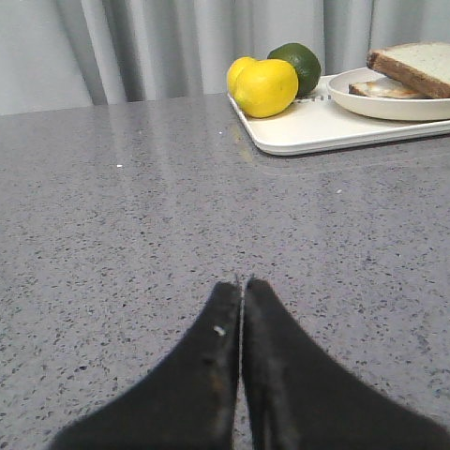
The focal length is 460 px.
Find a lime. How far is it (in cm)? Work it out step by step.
Position in the image: (296, 53)
Opposite edges: (283, 45), (315, 86)
Span in the image = √((315 - 283)² + (86 - 45)²) = 52 px
Physical span ≈ 6.9 cm
Distance = focal length · physical span / span in the image = 460 · 6.9 / 52 = 61.0 cm
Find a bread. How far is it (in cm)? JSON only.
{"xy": [440, 69], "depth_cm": 47.1}
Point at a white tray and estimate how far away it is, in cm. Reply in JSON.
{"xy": [315, 124], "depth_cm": 50.0}
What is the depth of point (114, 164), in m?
0.445
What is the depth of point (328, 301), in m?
0.231
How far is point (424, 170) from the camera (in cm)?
36.8
